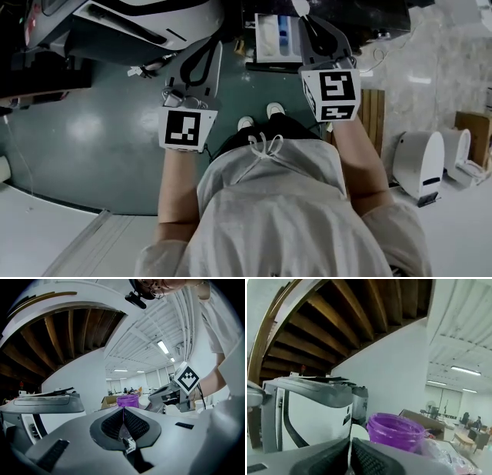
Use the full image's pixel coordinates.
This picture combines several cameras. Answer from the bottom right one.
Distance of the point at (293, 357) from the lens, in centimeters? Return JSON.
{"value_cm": 113.6}
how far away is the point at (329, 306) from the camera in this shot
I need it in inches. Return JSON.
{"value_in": 34.2}
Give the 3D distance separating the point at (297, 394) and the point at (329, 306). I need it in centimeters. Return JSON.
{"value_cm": 97.9}
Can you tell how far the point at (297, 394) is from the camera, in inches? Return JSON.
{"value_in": 15.3}
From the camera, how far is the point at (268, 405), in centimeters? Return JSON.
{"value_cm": 38.3}
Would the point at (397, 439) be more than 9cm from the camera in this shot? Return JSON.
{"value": true}
